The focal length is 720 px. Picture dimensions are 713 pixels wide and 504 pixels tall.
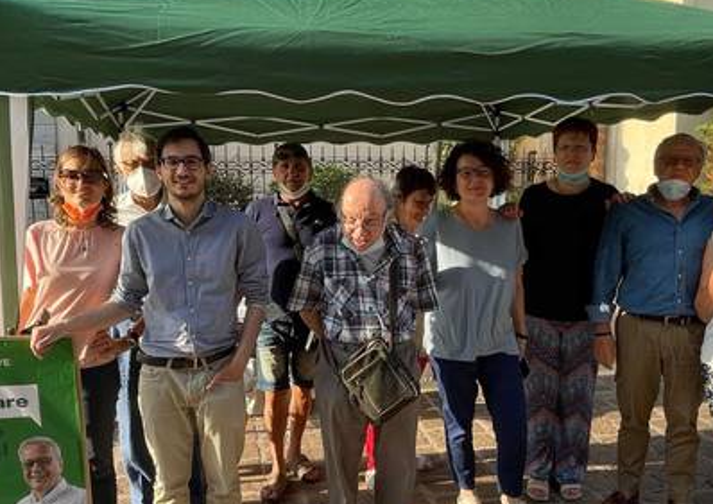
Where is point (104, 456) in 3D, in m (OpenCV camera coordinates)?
(-1.07, 0.87, 3.00)

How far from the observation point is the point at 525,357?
3896mm

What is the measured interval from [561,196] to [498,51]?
99cm

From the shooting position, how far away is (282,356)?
12.8ft

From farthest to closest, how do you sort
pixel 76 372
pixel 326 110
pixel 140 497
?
1. pixel 326 110
2. pixel 140 497
3. pixel 76 372

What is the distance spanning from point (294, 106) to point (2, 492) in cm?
288

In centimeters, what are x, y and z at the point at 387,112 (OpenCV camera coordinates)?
(21, -95, 500)

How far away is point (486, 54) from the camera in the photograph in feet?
10.2

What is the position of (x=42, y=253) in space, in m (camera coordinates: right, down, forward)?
(-1.27, 0.01, 2.93)

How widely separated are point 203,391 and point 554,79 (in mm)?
1996

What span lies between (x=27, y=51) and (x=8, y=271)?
0.87 metres

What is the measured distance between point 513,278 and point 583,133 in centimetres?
85

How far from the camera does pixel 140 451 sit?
340cm

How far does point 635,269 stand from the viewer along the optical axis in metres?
3.48

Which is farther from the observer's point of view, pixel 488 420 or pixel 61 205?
pixel 488 420

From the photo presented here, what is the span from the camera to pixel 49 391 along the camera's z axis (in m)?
2.70

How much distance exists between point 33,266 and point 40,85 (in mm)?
709

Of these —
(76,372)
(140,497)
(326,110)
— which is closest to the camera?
(76,372)

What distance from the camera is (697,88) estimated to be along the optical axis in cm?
325

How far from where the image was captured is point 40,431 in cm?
270

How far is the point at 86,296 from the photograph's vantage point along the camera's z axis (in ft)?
9.60

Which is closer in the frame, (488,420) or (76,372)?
(76,372)

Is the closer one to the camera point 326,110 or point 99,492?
point 99,492
